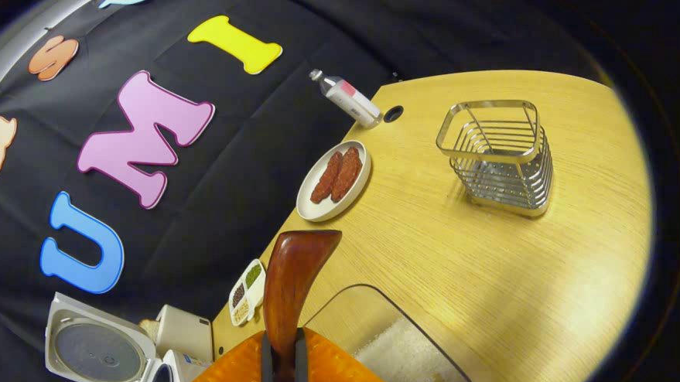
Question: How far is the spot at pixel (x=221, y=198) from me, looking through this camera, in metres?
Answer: 0.618m

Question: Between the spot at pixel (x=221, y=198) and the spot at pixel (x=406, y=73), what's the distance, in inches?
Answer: 32.9in

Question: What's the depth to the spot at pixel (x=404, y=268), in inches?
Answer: 11.4in

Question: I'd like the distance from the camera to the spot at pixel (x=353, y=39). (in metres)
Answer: 0.775m

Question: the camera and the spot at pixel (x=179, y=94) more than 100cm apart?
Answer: no

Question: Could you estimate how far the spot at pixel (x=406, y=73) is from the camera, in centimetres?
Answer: 83.8cm

